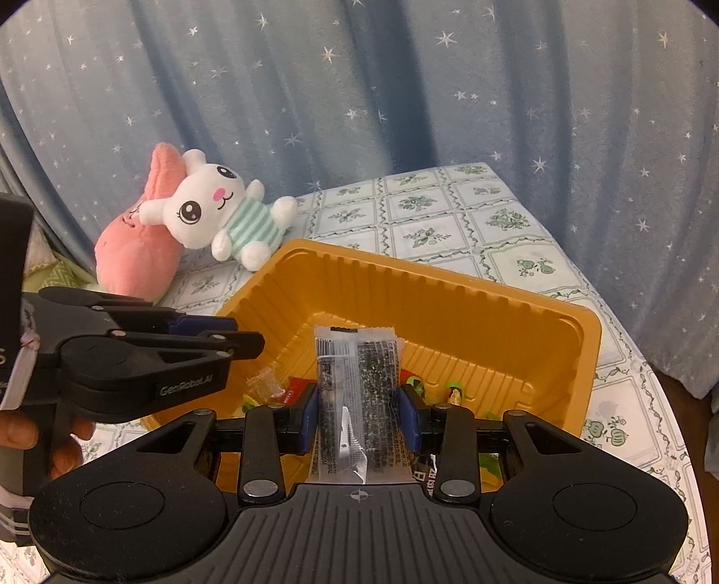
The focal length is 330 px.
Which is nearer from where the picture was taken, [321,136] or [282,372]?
[282,372]

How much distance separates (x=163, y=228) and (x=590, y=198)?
71.9 cm

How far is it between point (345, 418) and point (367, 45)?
0.552 meters

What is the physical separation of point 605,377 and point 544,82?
1.638 ft

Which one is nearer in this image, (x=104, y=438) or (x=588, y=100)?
(x=104, y=438)

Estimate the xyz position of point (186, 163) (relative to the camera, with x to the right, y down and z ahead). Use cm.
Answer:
(-23.0, -19.7, 37.8)

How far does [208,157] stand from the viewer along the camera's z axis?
689 millimetres

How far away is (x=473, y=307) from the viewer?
8.69 inches

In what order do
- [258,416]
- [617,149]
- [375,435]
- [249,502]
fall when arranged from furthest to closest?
1. [617,149]
2. [375,435]
3. [258,416]
4. [249,502]

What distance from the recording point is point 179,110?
606 millimetres

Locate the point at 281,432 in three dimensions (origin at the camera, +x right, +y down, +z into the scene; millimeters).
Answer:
(-21, 34, 88)

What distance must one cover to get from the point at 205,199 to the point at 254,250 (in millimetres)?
88

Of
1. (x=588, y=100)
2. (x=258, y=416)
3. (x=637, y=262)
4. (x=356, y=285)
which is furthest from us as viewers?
(x=637, y=262)

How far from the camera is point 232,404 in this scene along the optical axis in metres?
0.267

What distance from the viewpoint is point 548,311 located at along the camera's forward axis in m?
0.187

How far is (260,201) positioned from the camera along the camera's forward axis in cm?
41.3

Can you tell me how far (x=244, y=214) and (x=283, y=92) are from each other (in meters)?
0.322

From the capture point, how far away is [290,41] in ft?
1.265

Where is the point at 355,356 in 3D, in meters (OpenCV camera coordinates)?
(-0.001, 0.019, 0.144)

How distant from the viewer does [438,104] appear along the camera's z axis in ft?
1.575

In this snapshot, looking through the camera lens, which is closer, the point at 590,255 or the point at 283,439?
the point at 283,439

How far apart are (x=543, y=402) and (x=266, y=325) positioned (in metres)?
0.231

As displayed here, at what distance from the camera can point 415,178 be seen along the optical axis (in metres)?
0.498
